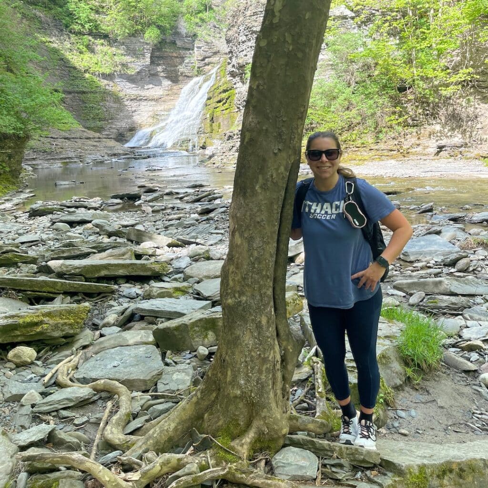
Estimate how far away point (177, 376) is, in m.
3.41
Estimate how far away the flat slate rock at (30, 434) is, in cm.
259.8
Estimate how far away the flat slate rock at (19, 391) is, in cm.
329.5
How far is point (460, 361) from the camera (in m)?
3.72
